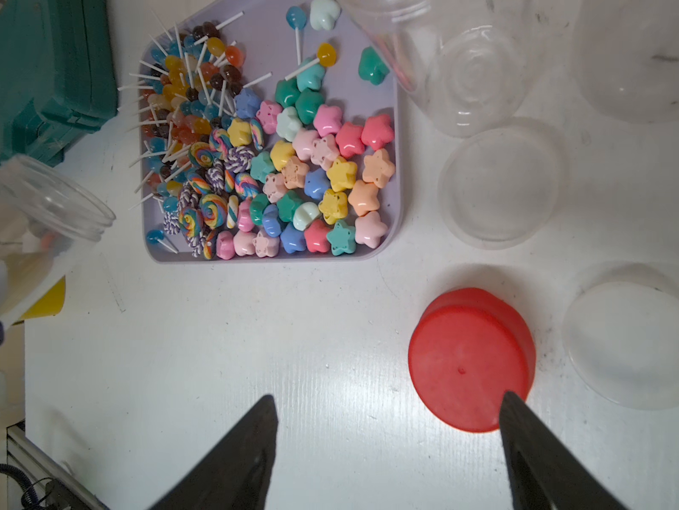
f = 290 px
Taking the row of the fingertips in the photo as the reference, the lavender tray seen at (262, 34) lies above it.
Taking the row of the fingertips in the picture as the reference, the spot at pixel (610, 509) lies below it.
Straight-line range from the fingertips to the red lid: 7.4 cm.
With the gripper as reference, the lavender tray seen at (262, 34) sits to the left.
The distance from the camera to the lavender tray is 25.1 cm.
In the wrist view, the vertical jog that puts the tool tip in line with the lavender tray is 13.3 cm up.
